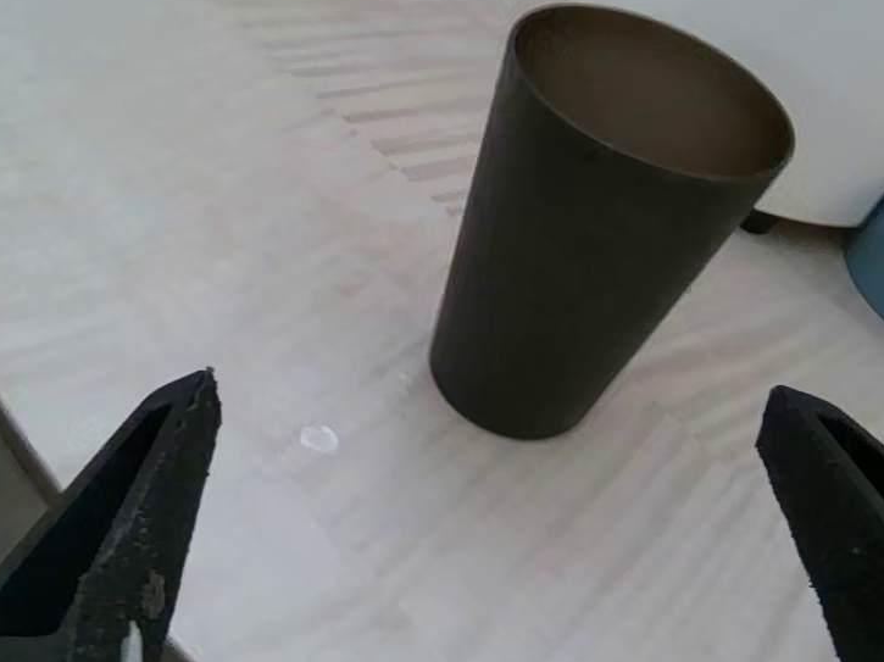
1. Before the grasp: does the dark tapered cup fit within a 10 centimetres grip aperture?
Yes.
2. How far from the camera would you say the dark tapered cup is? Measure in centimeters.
Approx. 21.6 centimetres.
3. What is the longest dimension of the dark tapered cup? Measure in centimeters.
Approx. 12.9 centimetres.
